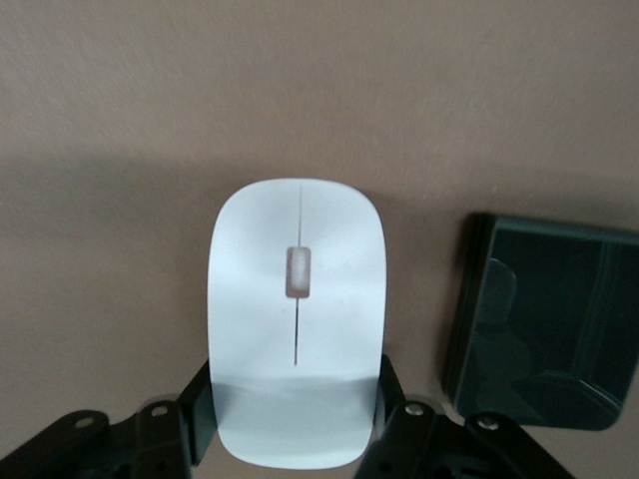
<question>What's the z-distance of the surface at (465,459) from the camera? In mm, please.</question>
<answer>103 millimetres</answer>
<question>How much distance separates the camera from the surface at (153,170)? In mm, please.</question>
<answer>141 millimetres</answer>
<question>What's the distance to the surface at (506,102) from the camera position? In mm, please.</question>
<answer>141 millimetres</answer>
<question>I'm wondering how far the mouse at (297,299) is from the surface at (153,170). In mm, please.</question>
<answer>72 millimetres</answer>
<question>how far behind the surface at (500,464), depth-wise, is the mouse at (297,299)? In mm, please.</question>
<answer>31 millimetres</answer>
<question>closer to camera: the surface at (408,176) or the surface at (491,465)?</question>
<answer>the surface at (491,465)</answer>
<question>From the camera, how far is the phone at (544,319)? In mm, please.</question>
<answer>150 millimetres</answer>
